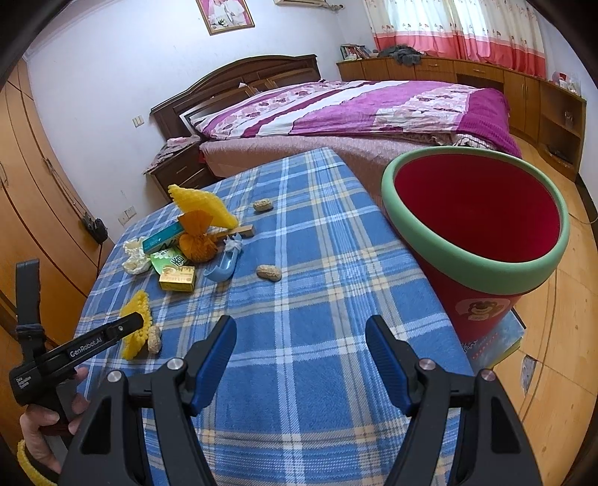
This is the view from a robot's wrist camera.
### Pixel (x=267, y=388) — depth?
Roughly 14.8 centimetres

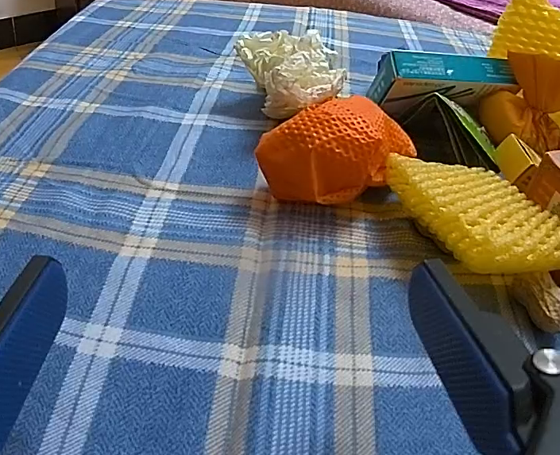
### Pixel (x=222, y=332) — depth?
Roughly 16.4 centimetres

